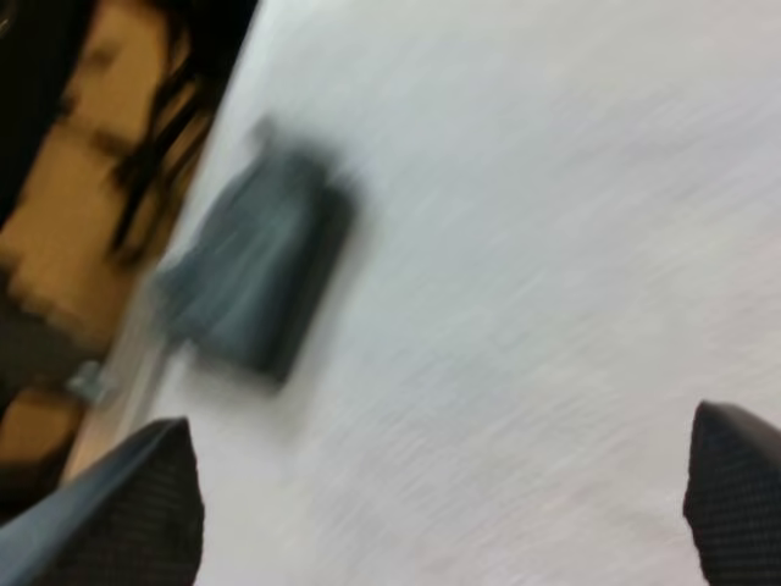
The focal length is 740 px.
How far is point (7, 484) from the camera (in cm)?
155.4
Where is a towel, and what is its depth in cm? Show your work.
Position in the image: (249, 287)
Edges: (212, 356), (302, 139)
Size in the image = √((302 − 212)² + (356 − 139)²) = 235 px
Physical size ≈ 18.9 cm
Distance from the camera = focal length × physical size ÷ size in the image = 740 × 18.9 ÷ 235 = 59.5 cm
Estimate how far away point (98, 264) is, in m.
2.580
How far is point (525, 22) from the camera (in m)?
0.470
